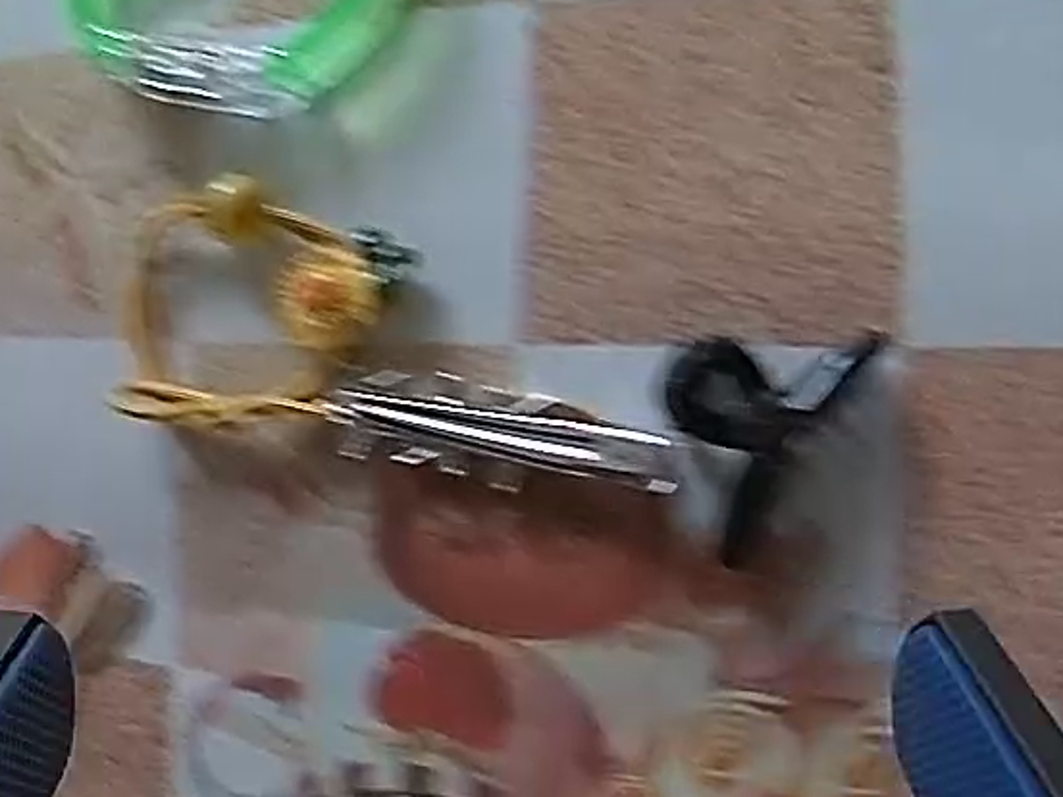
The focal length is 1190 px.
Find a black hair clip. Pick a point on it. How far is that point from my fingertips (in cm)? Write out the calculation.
Where the fingertips would meet: pixel (492, 642), depth ~ 12.9 cm
Black hair clip: pixel (719, 395), depth ~ 17.7 cm
Forward = object depth - fingertip depth = 17.7 - 12.9 = 4.8 cm
Right of the fingertips ~ 3.5 cm
Down from the fingertips ~ -2.4 cm
Distance = sqrt(forward**2 + right**2 + down**2) = sqrt(4.8**2 + 3.5**2 + (-2.4)**2) = 6.4 cm
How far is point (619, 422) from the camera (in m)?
0.19
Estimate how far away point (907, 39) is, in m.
0.19
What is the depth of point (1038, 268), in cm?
17.7
